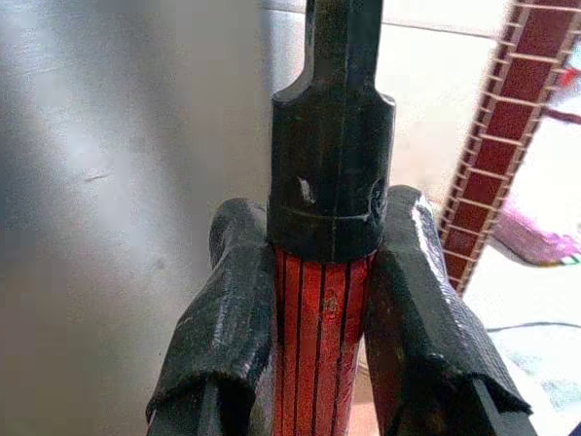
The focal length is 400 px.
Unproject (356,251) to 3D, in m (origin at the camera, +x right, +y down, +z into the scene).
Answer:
(0.012, 0.006, 0.072)

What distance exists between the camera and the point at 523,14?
1.378 feet

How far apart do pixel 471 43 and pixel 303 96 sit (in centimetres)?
48.3

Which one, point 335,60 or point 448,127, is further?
point 448,127

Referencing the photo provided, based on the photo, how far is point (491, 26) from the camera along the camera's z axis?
440 millimetres

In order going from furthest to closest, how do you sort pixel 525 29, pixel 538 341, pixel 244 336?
1. pixel 538 341
2. pixel 525 29
3. pixel 244 336

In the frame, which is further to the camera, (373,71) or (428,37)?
(428,37)

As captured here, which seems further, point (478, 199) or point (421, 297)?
point (478, 199)

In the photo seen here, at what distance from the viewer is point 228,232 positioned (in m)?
0.09

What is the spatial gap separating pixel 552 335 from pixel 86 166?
1.11 metres

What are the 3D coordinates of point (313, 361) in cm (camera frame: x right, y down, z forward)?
(0.5, 3.1, 8.6)

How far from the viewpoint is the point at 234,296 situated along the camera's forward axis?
0.213ft

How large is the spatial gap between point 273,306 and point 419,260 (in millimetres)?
27

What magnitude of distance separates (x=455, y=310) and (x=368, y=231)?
0.02m

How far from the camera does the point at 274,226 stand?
7.5 centimetres

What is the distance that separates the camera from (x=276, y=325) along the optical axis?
0.254ft

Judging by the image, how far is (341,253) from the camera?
71mm

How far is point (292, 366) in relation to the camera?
0.291ft

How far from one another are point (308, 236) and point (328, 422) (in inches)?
2.18

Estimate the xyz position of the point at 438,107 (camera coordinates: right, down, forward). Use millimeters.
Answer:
(192, -144, 514)

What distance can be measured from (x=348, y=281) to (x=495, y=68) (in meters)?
0.48

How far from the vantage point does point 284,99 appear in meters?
0.07

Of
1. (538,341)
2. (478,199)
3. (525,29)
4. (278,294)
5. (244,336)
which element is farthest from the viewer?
(538,341)
